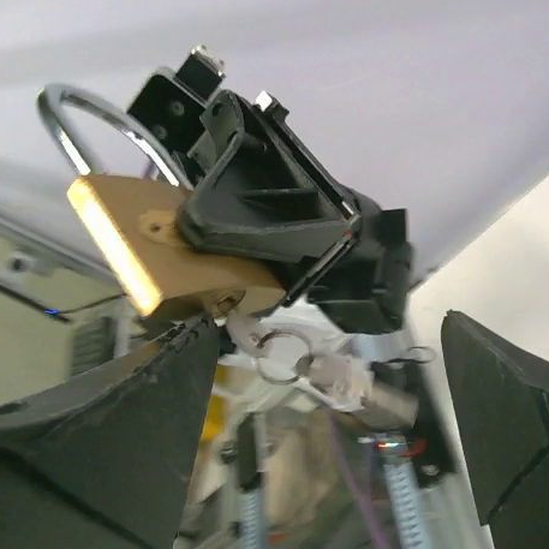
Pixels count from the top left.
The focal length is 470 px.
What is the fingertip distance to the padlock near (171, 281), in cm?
5.0
